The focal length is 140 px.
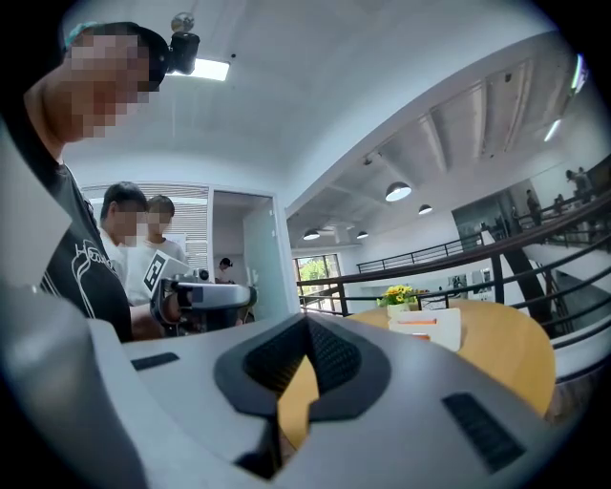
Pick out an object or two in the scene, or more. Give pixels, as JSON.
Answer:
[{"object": "container", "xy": [449, 330]}]

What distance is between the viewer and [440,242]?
358.6 cm

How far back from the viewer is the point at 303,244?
185.23 inches

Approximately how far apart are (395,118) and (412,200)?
4.540 meters

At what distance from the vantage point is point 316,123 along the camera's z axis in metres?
1.439

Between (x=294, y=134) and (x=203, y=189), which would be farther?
(x=294, y=134)

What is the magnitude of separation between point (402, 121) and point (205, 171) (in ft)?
6.730

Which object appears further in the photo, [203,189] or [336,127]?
[203,189]

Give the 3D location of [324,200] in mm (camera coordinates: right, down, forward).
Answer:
(502, -1213, 4054)

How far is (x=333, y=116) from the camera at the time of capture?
3.965 feet

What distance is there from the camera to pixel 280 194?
192.5 cm

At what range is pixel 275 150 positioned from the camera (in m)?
2.058

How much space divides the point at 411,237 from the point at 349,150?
4.606m

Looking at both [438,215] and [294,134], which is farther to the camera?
[438,215]

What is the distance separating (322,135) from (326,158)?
0.345 metres

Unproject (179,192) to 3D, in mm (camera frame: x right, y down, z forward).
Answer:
(-1339, -526, 1192)

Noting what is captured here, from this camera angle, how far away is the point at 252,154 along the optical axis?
184.6 cm

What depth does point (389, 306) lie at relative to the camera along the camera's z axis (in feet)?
2.076
